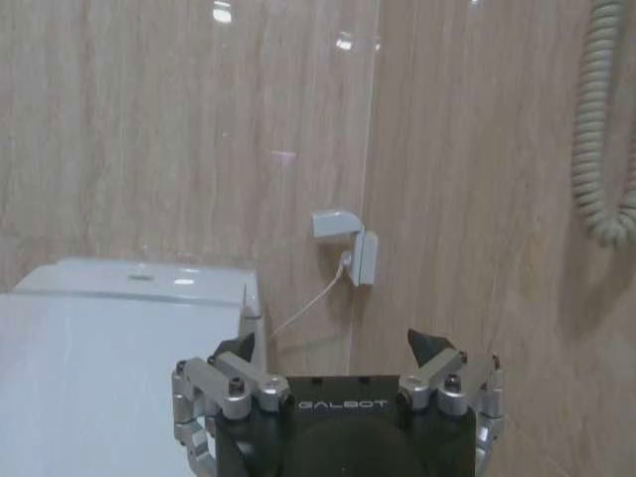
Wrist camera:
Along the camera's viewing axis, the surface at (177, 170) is 77.8 centimeters out.
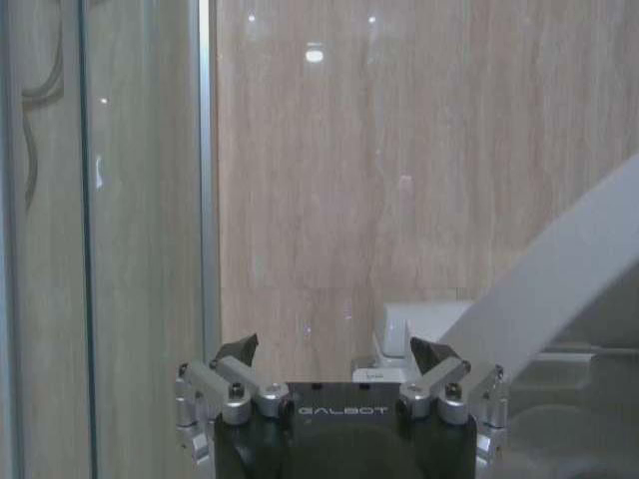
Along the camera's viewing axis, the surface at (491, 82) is 75.1 centimeters out.
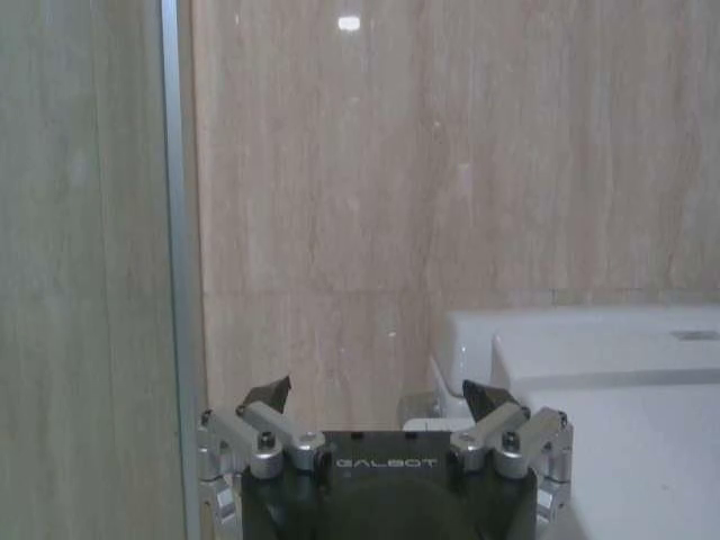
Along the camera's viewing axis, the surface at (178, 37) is 51.6 centimeters out.
